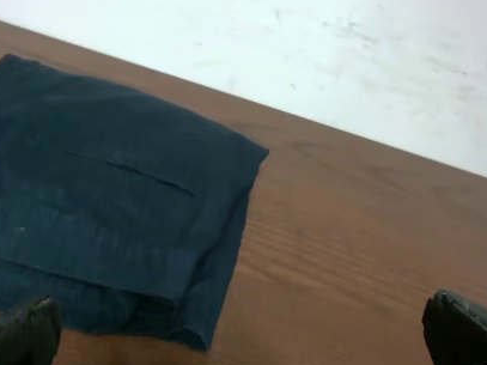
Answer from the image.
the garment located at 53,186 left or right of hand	Left
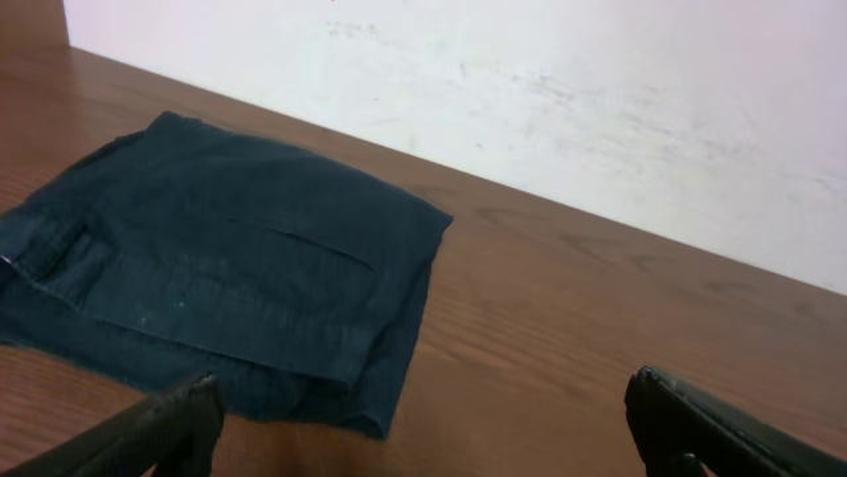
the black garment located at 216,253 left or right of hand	Left
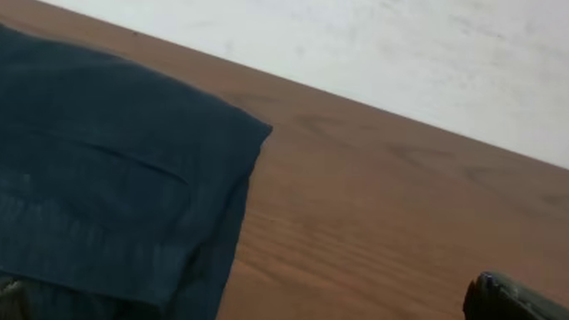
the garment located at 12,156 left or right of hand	Left
